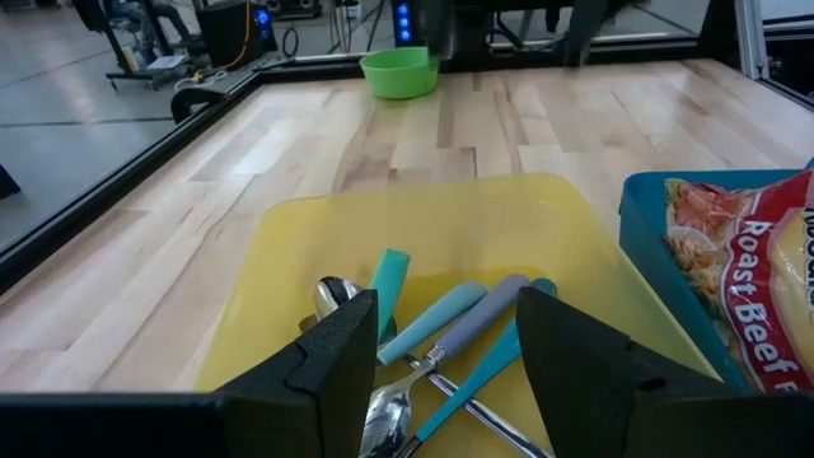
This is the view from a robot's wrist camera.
> what depth is the yellow bin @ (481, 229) at
Around 26 cm
> whats the distance gripper tips -> the Roast Beef noodle packet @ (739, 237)
Around 15 cm
> Side offset from my fingertips to the yellow bin?
Right: 3 cm
